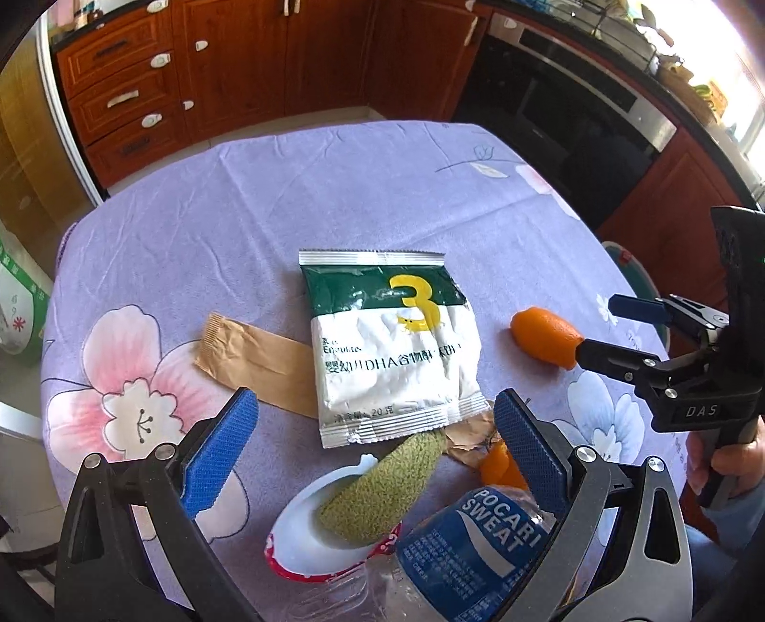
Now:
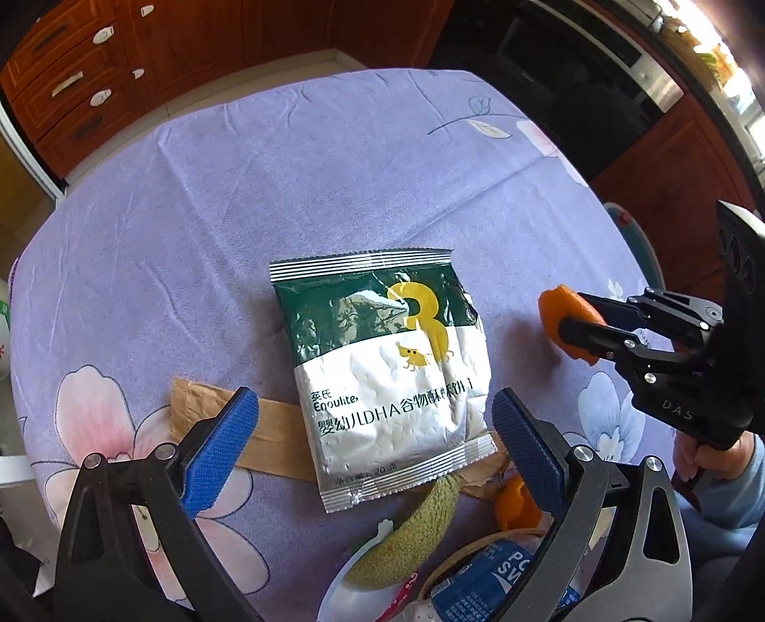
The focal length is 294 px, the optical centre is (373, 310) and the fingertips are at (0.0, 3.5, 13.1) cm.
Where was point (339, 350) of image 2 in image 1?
[348, 312]
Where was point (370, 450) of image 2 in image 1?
[369, 393]
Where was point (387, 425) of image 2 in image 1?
[386, 374]
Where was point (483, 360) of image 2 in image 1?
[472, 331]
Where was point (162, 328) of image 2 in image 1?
[207, 283]
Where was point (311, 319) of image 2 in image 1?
[328, 289]
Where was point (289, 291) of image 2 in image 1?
[311, 270]
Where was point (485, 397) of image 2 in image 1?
[475, 362]
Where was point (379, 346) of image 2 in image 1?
[381, 314]
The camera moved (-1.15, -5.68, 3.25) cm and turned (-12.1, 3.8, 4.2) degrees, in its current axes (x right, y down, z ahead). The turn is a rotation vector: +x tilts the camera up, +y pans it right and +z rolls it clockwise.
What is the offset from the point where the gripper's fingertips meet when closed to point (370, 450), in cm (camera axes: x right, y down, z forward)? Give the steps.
Match in image 1: (369, 393)
Lens distortion: too large to triangulate
Depth ~ 12.3 cm
Right of the camera ~ -0.1 cm
Down from the camera ~ 6.4 cm
Offset = (right, down, depth) - fingertips = (-0.1, 6.4, 12.3) - (0.0, 3.5, 13.1) = (-0.1, 2.9, -0.8) cm
Between the fingers? no
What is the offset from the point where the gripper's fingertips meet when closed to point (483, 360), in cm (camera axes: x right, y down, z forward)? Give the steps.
Match in image 1: (472, 331)
Lens distortion: small
Corrected for the turn = (472, 331) rotated by (12.1, -3.8, -4.2) degrees = (451, 262)
Parallax in y = 262 - 360 = -98 px
Pixels from centre = 262 - 310 = -48 px
Depth = (focal length * move down - pixels from centre * move ahead) / parallax = (294 * (-5.68) - (-48) * 3.25) / (-98) = (-1669.92 - (-156)) / (-98) = -1513.92 / (-98) = 15.4 cm
Right of the camera ~ 6.1 cm
Down from the camera ~ 2.8 cm
Offset = (right, down, depth) - fingertips = (6.1, 2.8, 15.4) - (0.0, 3.5, 13.1) = (6.1, -0.7, 2.3) cm
Between the fingers? no
